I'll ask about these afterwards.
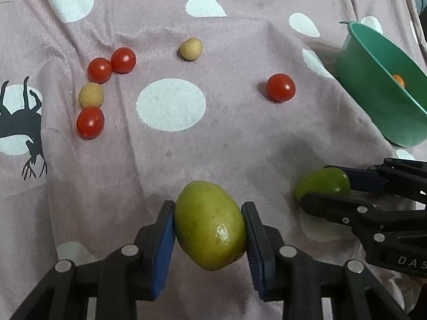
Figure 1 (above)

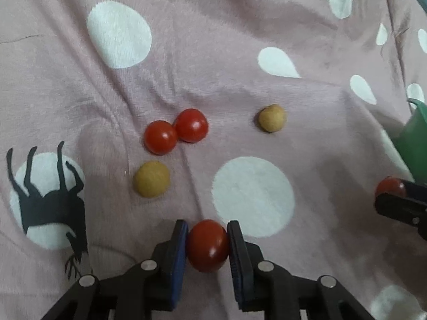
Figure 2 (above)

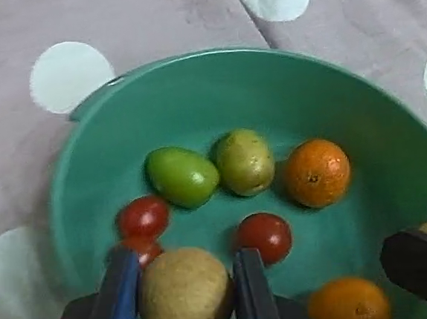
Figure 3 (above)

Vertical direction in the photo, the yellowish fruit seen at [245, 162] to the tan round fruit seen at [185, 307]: down.
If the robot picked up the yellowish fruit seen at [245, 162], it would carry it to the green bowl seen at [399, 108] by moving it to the right in the frame.
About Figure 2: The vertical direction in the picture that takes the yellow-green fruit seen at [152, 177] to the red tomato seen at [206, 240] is down.
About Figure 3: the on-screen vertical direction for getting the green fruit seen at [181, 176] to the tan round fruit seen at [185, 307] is down
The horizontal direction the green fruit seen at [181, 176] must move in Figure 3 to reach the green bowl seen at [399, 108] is right.
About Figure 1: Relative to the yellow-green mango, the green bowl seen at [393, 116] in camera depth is farther.
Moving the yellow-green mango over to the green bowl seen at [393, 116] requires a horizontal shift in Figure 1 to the right.
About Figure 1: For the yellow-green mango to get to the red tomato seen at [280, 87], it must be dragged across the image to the right.
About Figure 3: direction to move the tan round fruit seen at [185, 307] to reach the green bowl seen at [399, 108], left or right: right
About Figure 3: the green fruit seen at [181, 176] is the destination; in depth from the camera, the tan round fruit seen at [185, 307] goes farther
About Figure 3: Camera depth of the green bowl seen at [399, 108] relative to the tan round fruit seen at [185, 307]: farther.
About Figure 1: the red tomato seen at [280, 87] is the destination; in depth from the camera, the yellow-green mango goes farther
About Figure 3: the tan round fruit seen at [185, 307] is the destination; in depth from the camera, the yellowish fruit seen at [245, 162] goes closer
